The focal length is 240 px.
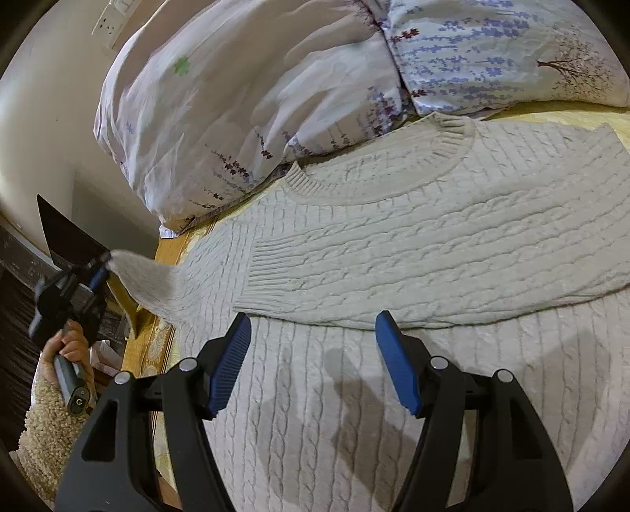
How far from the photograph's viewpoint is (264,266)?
22.9cm

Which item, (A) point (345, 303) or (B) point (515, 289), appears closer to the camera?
(B) point (515, 289)

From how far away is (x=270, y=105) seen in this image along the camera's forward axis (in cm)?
22.1

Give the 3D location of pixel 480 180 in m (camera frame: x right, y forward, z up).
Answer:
(0.125, 0.144, 0.058)

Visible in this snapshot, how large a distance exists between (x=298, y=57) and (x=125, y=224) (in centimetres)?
83.9

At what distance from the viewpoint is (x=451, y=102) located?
167 millimetres

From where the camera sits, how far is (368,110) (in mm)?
209

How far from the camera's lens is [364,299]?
0.16 metres

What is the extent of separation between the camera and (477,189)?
0.469ft

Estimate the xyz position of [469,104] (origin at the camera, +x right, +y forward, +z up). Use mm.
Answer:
(147, 160, 145)

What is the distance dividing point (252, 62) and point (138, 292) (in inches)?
12.89

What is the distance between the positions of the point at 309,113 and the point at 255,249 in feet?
0.51

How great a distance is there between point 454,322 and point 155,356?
379 millimetres

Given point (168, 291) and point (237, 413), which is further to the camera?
point (168, 291)

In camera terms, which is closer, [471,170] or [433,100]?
[471,170]

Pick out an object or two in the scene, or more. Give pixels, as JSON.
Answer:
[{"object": "socket plate", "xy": [108, 23]}, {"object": "cream cable-knit sweater", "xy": [393, 244]}]

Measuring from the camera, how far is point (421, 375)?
7.0 cm

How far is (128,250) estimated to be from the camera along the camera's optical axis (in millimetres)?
692
